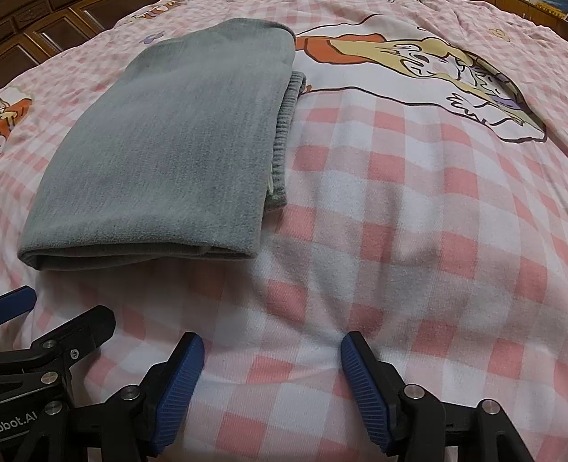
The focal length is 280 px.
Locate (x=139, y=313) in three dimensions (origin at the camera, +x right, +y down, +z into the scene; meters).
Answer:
(-0.071, 0.039, 0.119)

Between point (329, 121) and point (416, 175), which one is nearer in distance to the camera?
point (416, 175)

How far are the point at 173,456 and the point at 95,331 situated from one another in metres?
0.069

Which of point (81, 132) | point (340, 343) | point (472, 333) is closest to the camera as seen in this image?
point (472, 333)

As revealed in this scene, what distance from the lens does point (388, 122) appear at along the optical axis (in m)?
0.133

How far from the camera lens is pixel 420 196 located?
0.103m

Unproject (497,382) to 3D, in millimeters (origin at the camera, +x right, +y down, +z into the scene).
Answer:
(86, 56, 74)

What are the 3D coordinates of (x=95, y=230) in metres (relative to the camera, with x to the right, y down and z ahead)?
(-0.071, -0.002, 0.088)

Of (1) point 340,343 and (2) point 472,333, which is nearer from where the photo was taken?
(2) point 472,333

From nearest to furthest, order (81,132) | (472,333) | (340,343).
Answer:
(472,333) → (340,343) → (81,132)

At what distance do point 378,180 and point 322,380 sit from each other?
82 mm

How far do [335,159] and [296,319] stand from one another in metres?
0.070

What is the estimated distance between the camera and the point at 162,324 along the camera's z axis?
0.380 ft

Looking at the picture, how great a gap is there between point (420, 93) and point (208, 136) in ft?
0.474

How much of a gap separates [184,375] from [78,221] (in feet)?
0.251

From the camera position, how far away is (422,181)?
0.106 m

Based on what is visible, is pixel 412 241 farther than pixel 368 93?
No

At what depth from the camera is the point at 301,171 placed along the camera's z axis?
12.2 cm

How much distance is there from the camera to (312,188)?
0.115 meters

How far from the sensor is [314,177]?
0.384 feet

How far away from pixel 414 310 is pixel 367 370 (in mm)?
28

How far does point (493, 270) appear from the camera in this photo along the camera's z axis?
3.43 inches

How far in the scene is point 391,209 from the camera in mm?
103
